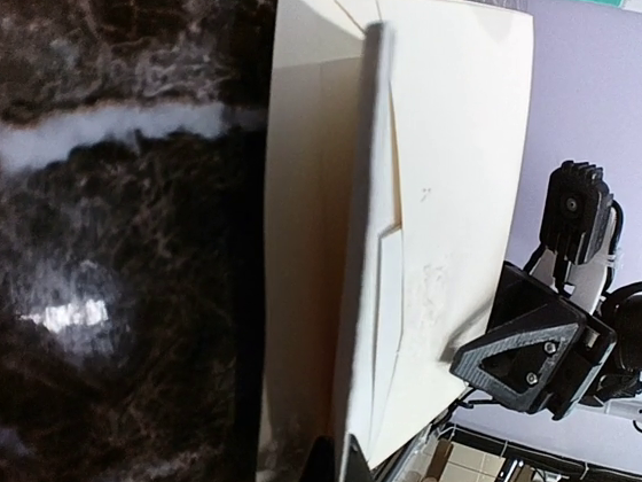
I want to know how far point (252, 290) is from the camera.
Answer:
Looks like 3.1 in.
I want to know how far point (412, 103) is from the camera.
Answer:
Looks like 3.8 in.
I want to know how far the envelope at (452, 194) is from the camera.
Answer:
Looks like 4.9 in.
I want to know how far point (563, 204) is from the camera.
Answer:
Looks like 7.6 in.
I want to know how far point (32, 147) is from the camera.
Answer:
Looks like 1.4 in.
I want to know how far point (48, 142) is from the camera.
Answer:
Looks like 1.4 in.
